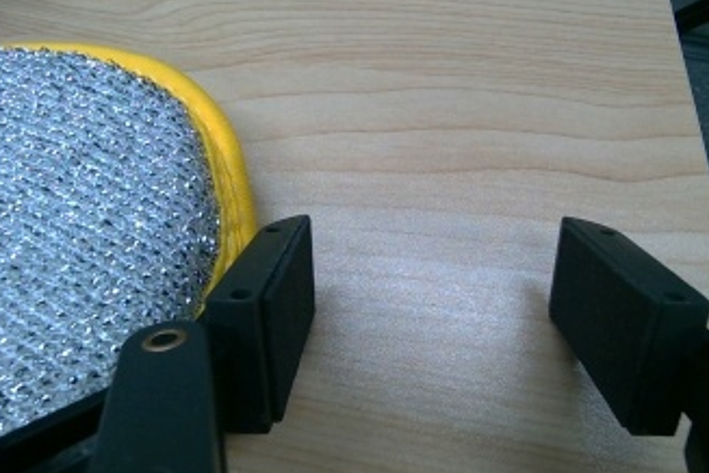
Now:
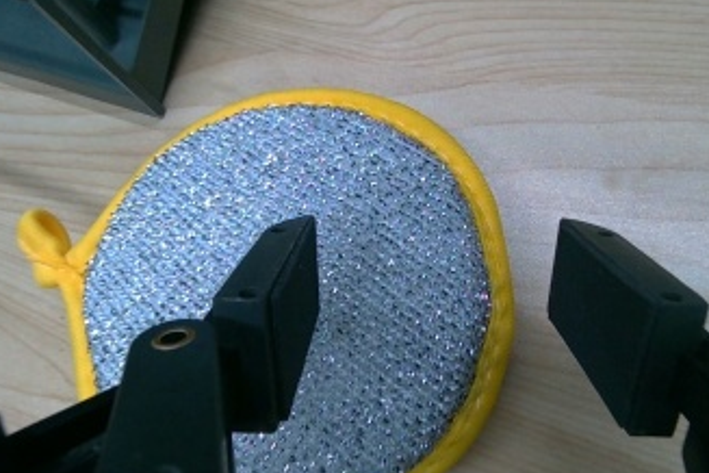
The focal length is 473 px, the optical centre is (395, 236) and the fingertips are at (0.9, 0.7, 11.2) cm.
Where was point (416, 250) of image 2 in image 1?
[121, 177]
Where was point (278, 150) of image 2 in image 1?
out of view
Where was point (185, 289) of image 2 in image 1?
out of view
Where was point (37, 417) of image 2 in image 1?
out of view
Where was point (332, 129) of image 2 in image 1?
[42, 66]
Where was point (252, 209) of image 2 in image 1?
out of view
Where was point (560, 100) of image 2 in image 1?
[333, 74]
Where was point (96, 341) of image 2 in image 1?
out of view
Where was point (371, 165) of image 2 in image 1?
[83, 99]
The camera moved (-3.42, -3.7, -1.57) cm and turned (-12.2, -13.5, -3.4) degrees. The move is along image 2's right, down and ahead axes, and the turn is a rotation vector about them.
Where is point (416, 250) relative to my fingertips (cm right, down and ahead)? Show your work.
Same point in image 1: (121, 177)
Lens distortion: small
Corrected for the turn = (121, 177) rotated by (12.2, 13.5, 3.4) degrees = (251, 69)
Disparity in y = 69 - 250 = -181 px
Pixels from centre = 69 - 236 = -167 px
Depth = (focal length * move down - pixels from centre * move ahead) / disparity = (473 * (-3.7) - (-167) * (-1.57)) / (-181) = (-1750.1 - 262.19) / (-181) = -2012.29 / (-181) = 11.1 cm
Right of the camera = (x - centre x) * depth / focal length = (416 - 395) * 11.1 / 473 = 0.5 cm
Down from the camera = (y - centre y) * depth / focal length = (250 - 236) * 11.1 / 473 = 0.3 cm
From the fingertips = (right, down, depth) - fingertips = (0.5, 0.3, 11.1) - (0.9, 0.7, 11.2) = (-0.4, -0.4, -0.1) cm
Between the fingers? yes
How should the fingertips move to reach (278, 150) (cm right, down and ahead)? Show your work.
Same point in image 1: out of view, so can't triangulate
Depth by eye: about 12.7 cm
Right of the camera = (x - centre x) * depth / focal length = (278 - 395) * 12.7 / 473 = -3.1 cm
Down from the camera = (y - centre y) * depth / focal length = (150 - 236) * 12.7 / 473 = -2.3 cm
From the fingertips = (right, down, depth) - fingertips = (-3.1, -2.3, 12.7) - (0.9, 0.7, 11.2) = (-4.0, -3.0, 1.5) cm
Between the fingers? no
